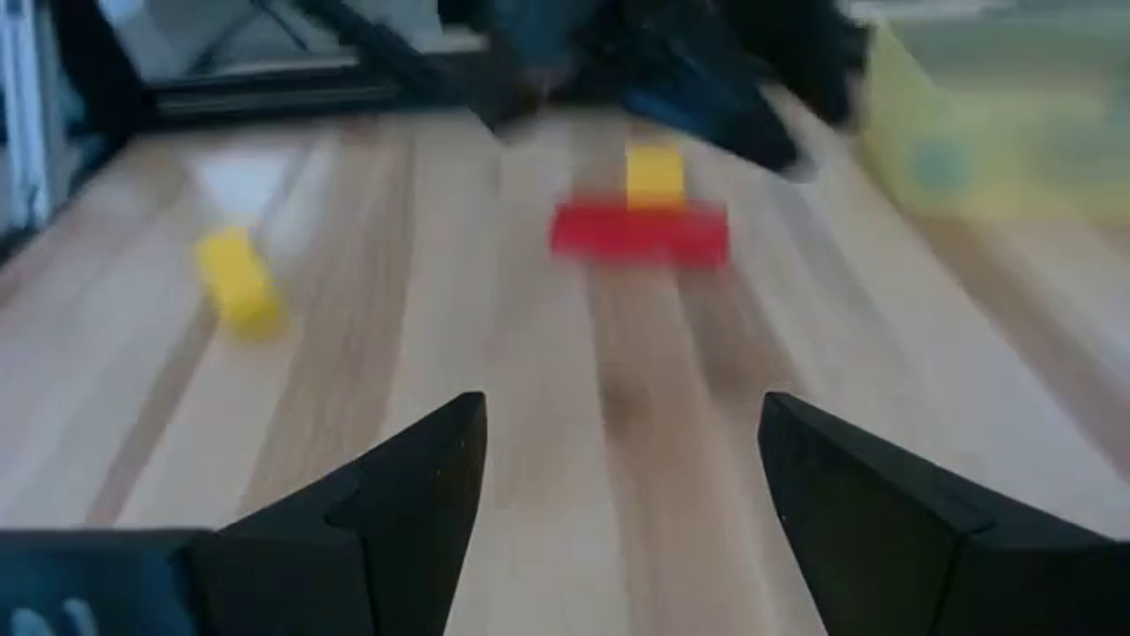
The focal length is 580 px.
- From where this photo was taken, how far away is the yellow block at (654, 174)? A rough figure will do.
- The yellow block at (654, 174) sits about 307mm away.
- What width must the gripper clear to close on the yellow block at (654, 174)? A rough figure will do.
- It measures about 31mm.
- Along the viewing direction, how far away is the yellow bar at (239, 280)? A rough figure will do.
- 278mm or so.
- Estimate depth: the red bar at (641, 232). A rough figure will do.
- That's 292mm.
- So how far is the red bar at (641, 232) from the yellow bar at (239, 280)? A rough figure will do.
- 198mm
